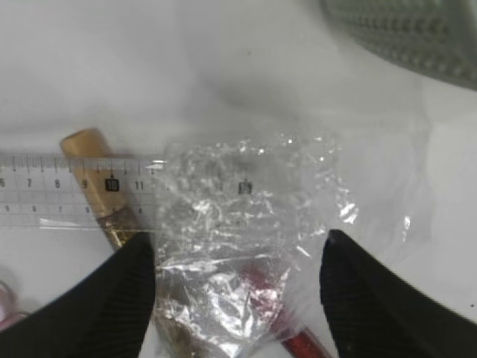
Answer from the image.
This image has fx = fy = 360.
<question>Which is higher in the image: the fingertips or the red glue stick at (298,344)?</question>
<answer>the fingertips</answer>
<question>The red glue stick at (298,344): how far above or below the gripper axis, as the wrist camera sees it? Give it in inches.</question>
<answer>3.3 inches down</answer>
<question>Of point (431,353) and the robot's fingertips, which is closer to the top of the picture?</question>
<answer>the robot's fingertips</answer>
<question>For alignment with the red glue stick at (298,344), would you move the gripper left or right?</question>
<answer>right</answer>
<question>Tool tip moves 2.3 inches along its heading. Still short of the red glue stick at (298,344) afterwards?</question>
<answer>nope</answer>
